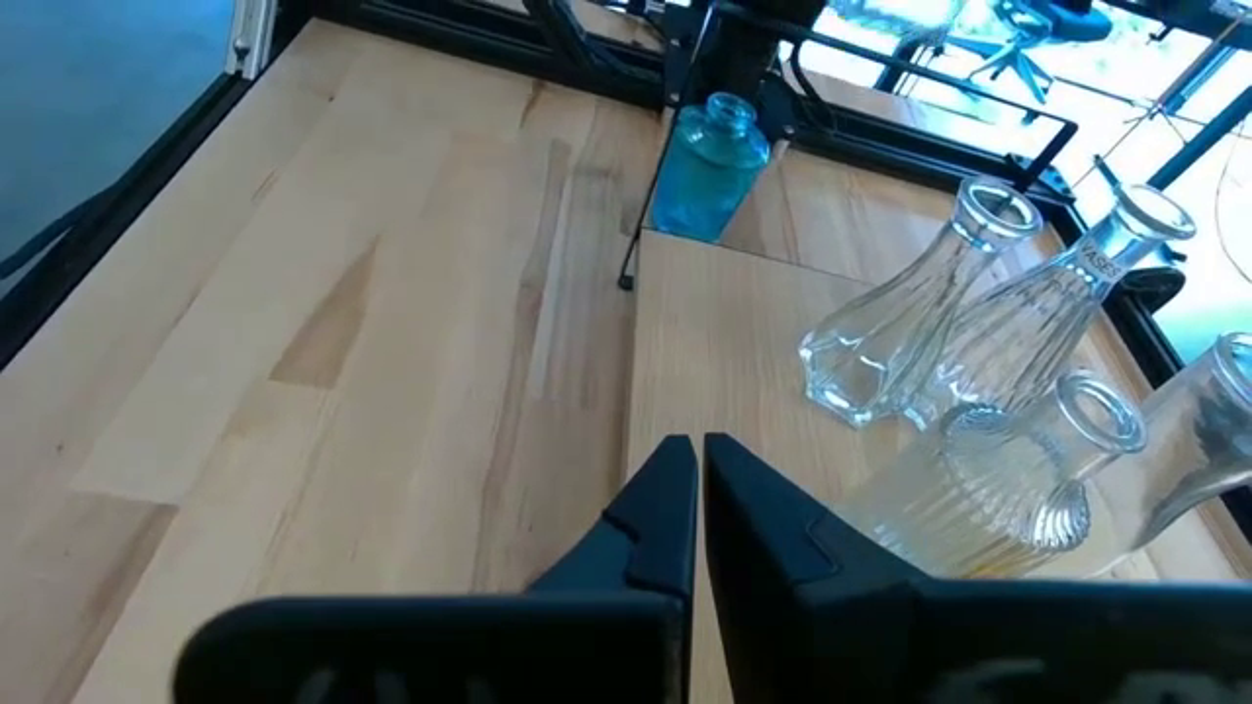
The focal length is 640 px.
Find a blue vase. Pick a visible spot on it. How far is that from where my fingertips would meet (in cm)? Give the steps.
Where the fingertips would meet: at (700, 462), depth ~ 10.9 cm
Blue vase: at (715, 159), depth ~ 41.5 cm
Forward = object depth - fingertip depth = 41.5 - 10.9 = 30.6 cm
Right of the fingertips ~ 3.9 cm
Down from the fingertips ~ -14.5 cm
Straight-line distance = sqrt(forward**2 + right**2 + down**2) = sqrt(30.6**2 + 3.9**2 + (-14.5)**2) = 34.1 cm
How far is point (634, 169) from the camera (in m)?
0.511
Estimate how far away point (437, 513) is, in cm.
29.5
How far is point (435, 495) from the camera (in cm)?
30.0
